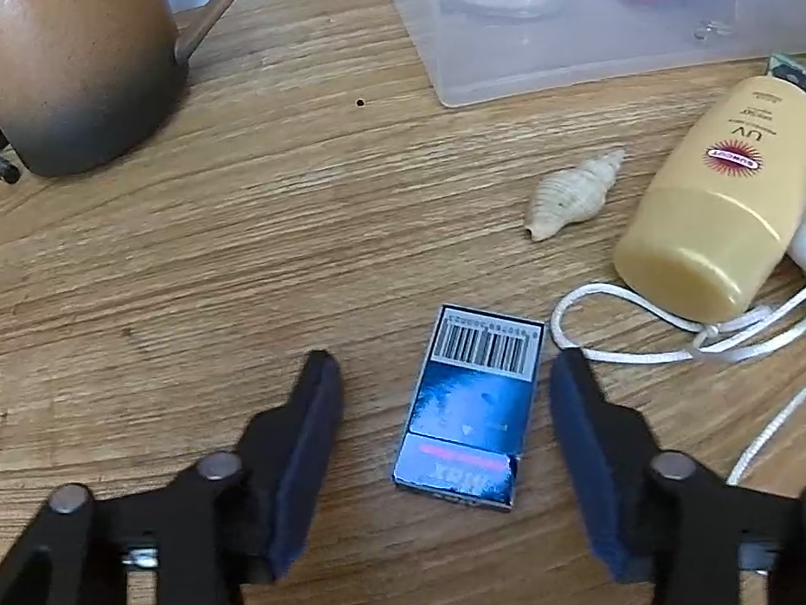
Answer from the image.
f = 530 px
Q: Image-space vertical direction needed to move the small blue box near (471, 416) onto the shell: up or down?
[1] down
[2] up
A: [2] up
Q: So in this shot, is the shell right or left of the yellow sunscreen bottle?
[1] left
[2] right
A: [1] left
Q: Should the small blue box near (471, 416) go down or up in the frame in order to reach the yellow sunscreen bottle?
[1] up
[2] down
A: [1] up
